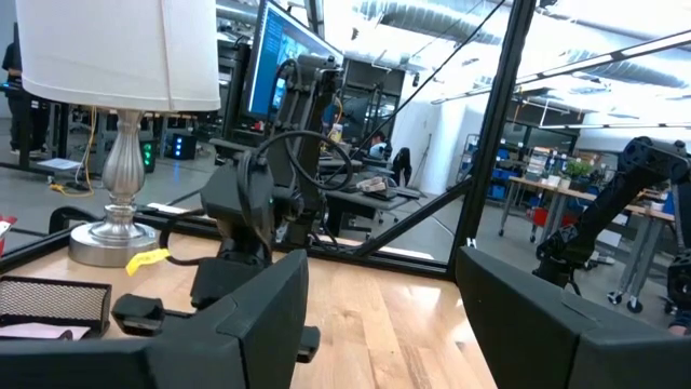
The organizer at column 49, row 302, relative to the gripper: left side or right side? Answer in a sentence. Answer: The organizer at column 49, row 302 is positioned to the gripper's left.
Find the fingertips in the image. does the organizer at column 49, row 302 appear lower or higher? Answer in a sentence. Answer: In the image, the organizer at column 49, row 302 appears lower than the fingertips.
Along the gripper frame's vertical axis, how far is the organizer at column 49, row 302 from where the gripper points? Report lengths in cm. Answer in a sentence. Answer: For the arm to point straight at the organizer at column 49, row 302, its up/down shift in the end effector's frame is 17.3 centimetres down.
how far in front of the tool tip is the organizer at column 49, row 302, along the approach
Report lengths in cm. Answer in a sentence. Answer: Along the tool axis, the organizer at column 49, row 302 sits beyond the tool tip by 21.0 centimetres.
